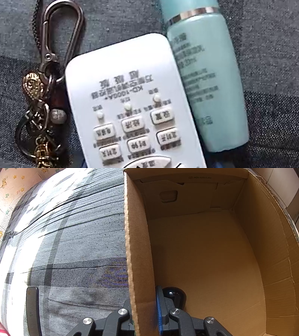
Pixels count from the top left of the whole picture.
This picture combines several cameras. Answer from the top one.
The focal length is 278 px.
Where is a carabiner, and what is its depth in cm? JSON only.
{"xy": [47, 89], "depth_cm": 12.3}
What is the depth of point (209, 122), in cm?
10.3
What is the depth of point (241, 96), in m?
0.10
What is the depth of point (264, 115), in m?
0.11
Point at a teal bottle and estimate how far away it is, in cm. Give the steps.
Position in the image: (203, 62)
Edge pixels: (175, 60), (232, 41)
Size in the image = √((232 − 175)² + (60 − 41)²) = 60 px
True size ≈ 2.4 cm
Depth = focal length × true size / size in the image = 278 × 2.4 / 60 = 11.1 cm
